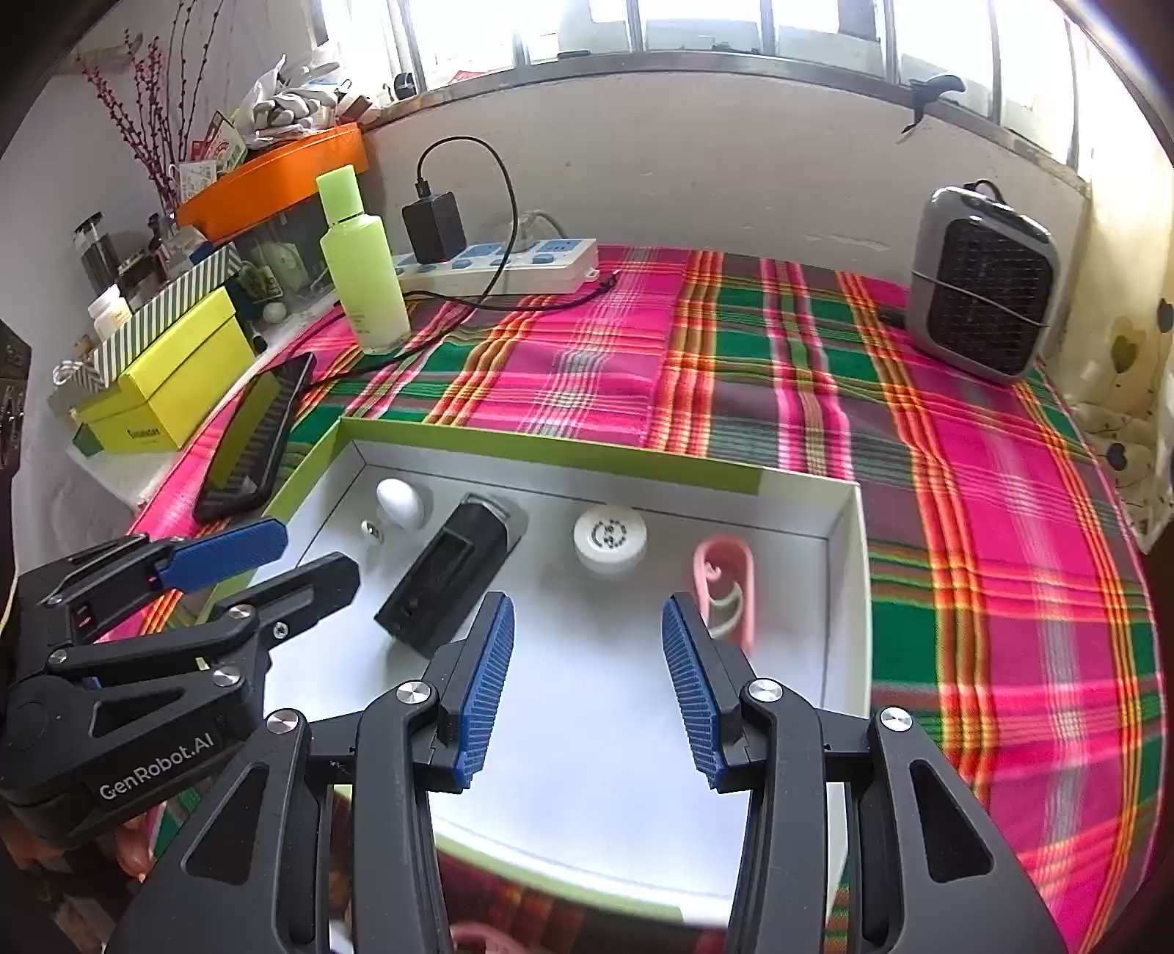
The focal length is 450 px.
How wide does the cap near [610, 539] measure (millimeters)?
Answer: ~27 mm
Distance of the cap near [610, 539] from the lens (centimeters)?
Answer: ~16.2 cm
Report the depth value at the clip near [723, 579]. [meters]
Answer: ~0.150 m
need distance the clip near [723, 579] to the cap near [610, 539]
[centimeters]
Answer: ~4.3 cm
